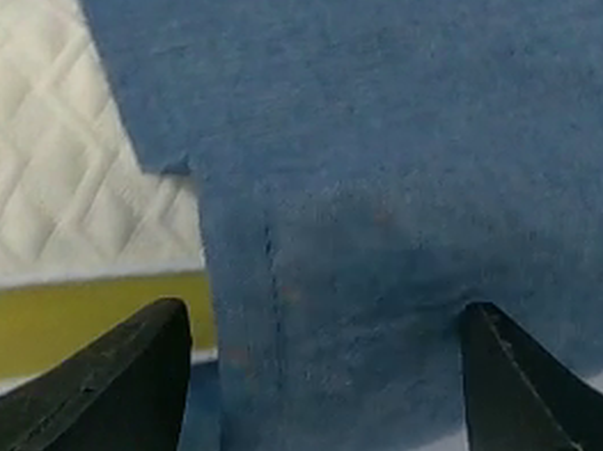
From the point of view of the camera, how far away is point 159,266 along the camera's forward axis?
0.580 ft

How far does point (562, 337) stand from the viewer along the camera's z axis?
0.546 feet

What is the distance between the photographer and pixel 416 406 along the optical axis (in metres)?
0.167

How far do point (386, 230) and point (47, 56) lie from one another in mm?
81

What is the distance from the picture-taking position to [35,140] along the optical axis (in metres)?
0.179

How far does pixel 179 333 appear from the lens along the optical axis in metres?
0.143

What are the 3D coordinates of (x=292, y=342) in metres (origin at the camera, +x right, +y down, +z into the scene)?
(-0.001, 0.020, 0.154)

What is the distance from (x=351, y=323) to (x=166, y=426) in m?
0.038

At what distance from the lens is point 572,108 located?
0.566 feet

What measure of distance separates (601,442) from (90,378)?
5.8 cm

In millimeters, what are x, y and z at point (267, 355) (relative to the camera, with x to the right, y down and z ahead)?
(-6, 22, 152)

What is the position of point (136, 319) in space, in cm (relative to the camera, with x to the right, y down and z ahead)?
(-2.4, 1.4, 13.4)

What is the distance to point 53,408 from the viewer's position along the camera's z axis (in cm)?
9.8

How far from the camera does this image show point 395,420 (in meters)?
0.167

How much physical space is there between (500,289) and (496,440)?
4.8 cm

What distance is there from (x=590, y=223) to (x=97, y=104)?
9.8cm

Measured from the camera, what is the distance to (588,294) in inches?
6.39

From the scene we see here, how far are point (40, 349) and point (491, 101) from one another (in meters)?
0.106
